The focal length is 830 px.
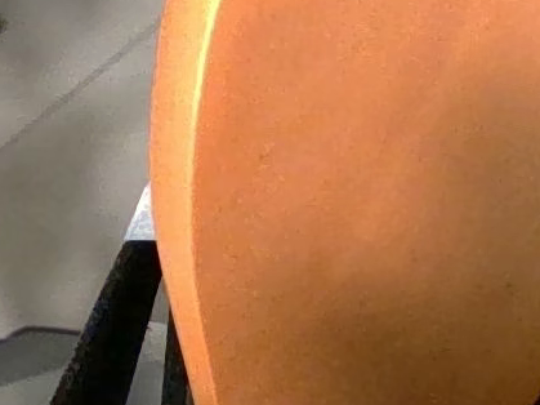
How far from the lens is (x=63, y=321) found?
1017 mm

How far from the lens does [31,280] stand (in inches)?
42.00

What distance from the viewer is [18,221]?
110.4 centimetres

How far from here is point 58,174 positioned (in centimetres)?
110.8

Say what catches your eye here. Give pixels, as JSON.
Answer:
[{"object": "hanger", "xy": [449, 141]}]

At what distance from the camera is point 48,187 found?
1.11 m
